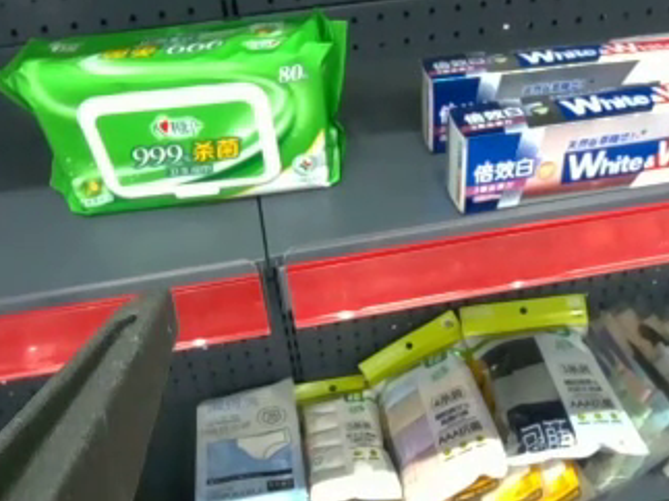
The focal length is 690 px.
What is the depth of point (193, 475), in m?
0.81
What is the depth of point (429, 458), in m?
0.73
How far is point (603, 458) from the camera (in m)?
0.70
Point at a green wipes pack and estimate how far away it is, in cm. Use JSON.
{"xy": [183, 110], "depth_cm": 41.6}
